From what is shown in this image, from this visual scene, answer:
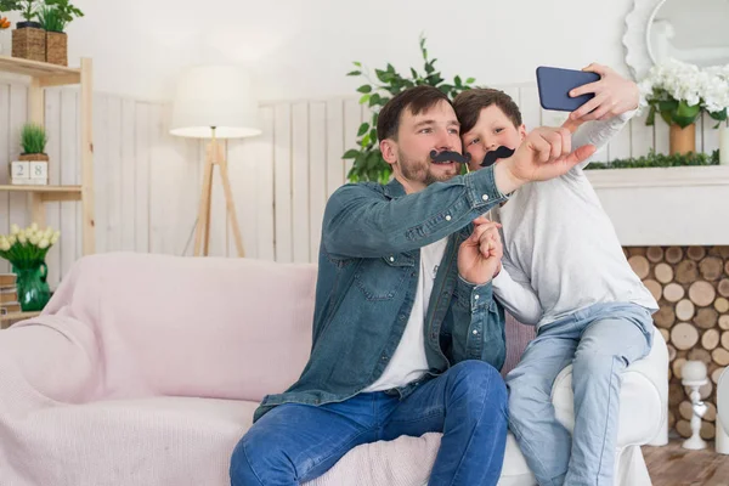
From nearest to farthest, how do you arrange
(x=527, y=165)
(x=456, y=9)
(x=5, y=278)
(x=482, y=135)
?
(x=527, y=165) < (x=482, y=135) < (x=5, y=278) < (x=456, y=9)

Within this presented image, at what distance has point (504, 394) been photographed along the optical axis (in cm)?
178

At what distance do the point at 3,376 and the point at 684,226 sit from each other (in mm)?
2412

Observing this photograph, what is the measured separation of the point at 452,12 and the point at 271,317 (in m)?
2.14

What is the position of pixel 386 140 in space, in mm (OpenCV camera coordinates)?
(52, -239, 2113)

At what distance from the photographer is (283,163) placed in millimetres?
4504

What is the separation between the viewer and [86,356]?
2.46 metres

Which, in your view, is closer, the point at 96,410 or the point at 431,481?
the point at 431,481

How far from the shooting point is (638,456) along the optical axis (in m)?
1.92

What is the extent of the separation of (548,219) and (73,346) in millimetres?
1304

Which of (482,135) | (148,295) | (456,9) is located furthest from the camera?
(456,9)

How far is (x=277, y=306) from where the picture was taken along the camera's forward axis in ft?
8.24

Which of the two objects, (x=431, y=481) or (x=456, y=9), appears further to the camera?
(x=456, y=9)

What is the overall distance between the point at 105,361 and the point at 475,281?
3.86ft

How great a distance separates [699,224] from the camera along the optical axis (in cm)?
336

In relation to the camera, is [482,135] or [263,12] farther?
[263,12]

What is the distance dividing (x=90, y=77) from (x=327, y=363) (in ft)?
7.24

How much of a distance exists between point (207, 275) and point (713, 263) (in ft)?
6.81

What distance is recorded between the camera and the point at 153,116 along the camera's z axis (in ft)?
14.6

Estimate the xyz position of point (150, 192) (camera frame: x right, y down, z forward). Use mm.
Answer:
(-1050, -247, 4441)

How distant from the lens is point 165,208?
14.9 ft

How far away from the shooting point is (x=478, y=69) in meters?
4.04

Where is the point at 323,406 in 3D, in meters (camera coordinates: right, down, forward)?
(-0.09, 0.34, 1.90)
